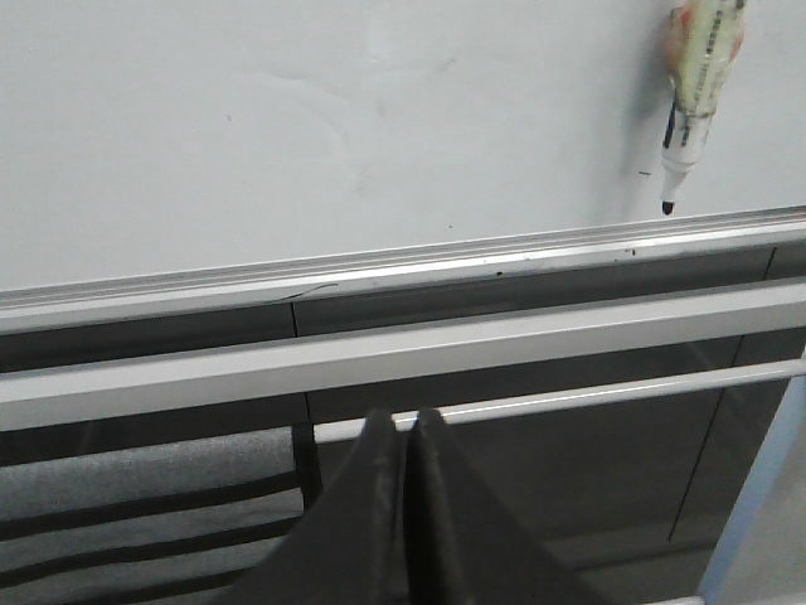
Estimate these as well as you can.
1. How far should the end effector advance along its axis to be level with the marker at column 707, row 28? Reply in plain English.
The fingertips would draw even with the marker at column 707, row 28 after a forward move of 13.2cm.
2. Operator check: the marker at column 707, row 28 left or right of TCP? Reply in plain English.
Compared with the jaws, the marker at column 707, row 28 is off to the right.
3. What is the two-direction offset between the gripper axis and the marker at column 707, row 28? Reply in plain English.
The in-plane displacement from the gripper axis to the marker at column 707, row 28 amounts to 10.6cm to the right and 7.6cm up.
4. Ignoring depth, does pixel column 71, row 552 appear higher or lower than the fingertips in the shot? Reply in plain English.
In the shot, pixel column 71, row 552 appears lower than the fingertips.
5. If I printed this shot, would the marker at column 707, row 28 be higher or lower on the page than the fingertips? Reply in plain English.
In the shot, the marker at column 707, row 28 appears higher than the fingertips.
